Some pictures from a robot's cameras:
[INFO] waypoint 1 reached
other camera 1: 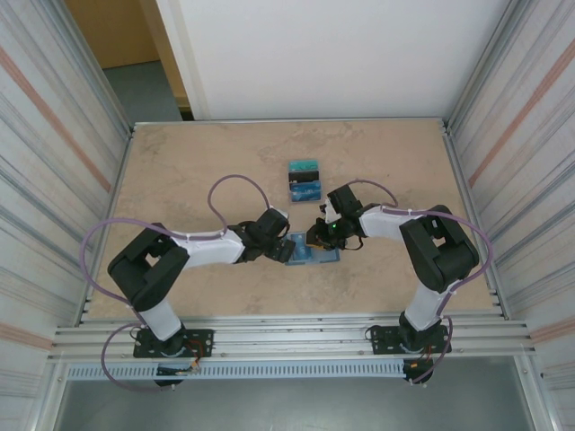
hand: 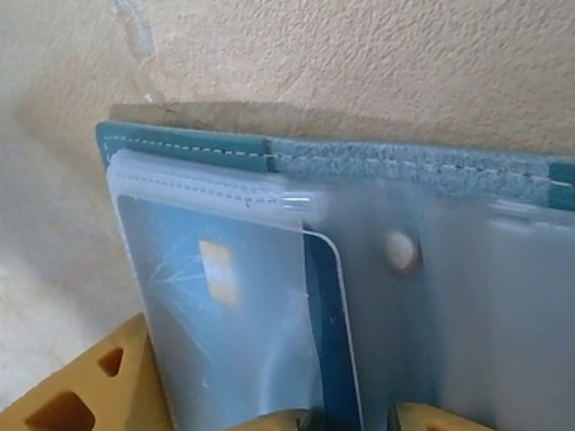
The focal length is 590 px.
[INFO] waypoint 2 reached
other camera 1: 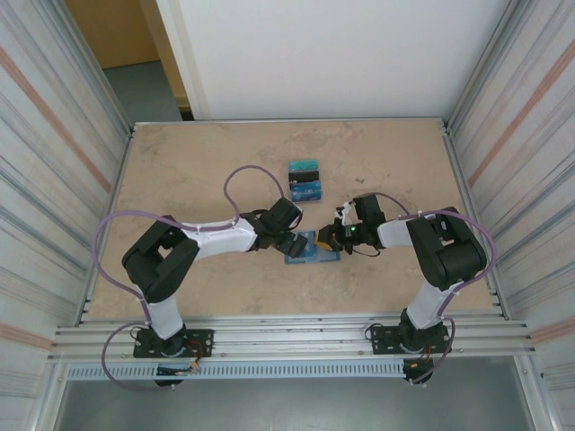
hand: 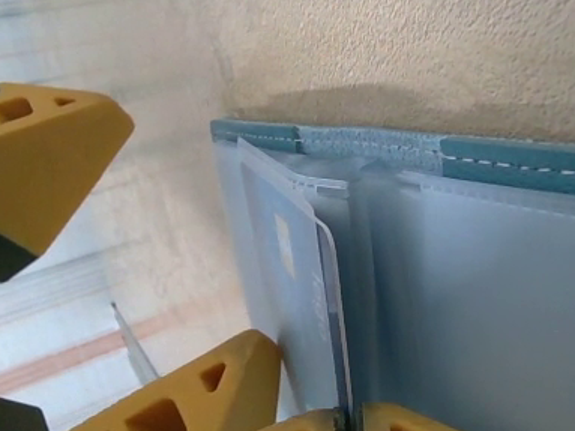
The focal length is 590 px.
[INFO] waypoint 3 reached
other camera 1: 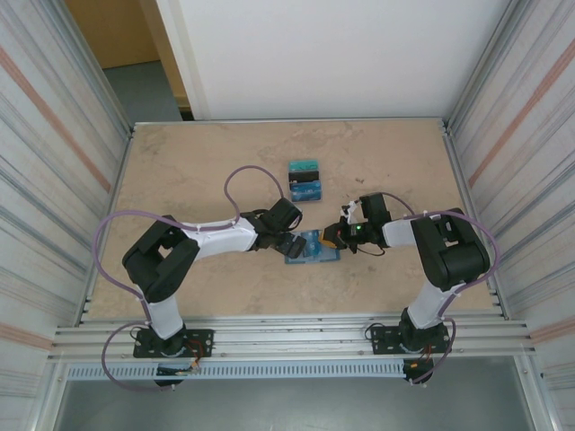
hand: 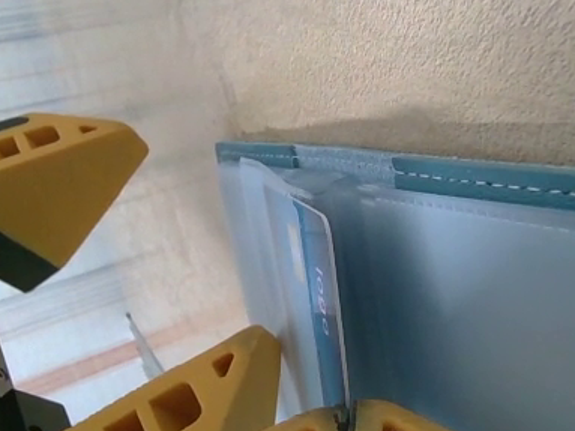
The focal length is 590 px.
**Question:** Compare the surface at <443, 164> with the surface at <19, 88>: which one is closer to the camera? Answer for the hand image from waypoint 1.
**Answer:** the surface at <443, 164>

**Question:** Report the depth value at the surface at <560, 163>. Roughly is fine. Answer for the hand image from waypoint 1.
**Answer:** 6 centimetres

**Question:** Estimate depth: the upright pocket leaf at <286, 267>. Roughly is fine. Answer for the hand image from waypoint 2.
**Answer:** 12 centimetres

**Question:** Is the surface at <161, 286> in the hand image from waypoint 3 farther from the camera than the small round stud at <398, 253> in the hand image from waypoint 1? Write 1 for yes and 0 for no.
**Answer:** 1

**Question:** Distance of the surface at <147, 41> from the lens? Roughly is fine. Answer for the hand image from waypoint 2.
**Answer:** 21 centimetres

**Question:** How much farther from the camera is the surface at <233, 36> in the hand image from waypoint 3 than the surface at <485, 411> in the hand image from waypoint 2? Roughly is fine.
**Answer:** 7 centimetres

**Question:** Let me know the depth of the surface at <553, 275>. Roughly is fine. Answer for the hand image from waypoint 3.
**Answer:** 7 centimetres

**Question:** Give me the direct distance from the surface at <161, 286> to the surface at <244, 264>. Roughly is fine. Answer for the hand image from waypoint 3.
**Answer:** 24 centimetres

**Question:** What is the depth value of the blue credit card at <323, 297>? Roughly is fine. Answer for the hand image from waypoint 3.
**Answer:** 12 centimetres

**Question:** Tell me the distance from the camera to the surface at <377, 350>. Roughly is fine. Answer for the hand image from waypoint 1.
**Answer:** 9 centimetres

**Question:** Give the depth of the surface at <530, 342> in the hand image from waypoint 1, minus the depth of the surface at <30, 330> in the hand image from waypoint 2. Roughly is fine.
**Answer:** -68 centimetres

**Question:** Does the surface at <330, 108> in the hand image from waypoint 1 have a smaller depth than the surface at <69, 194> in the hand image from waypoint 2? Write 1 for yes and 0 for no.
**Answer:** 1

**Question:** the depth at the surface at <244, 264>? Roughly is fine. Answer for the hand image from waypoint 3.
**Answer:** 19 centimetres

